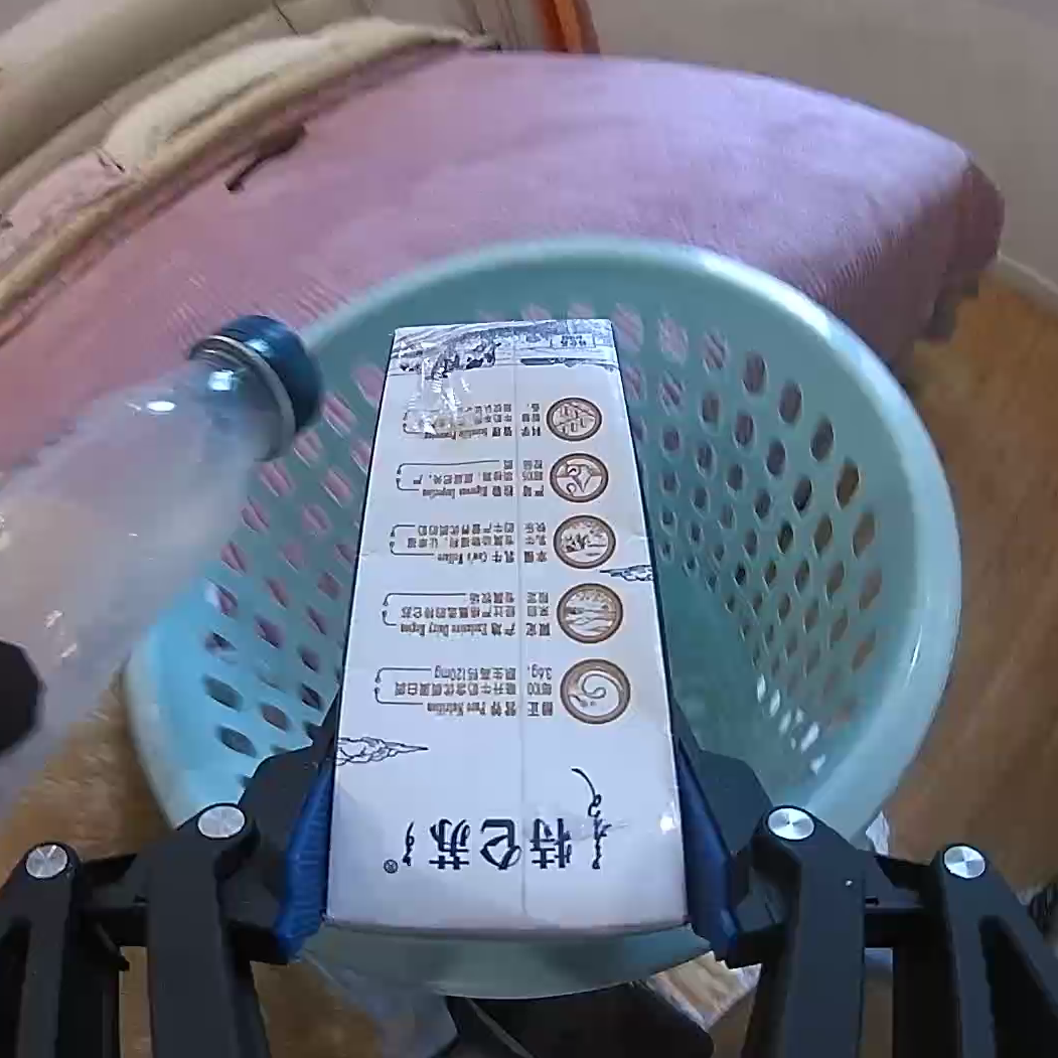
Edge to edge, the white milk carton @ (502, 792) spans 57 millimetres.
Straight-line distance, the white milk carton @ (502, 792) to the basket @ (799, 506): 188 millimetres.
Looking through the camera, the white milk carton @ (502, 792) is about 95 millimetres away.
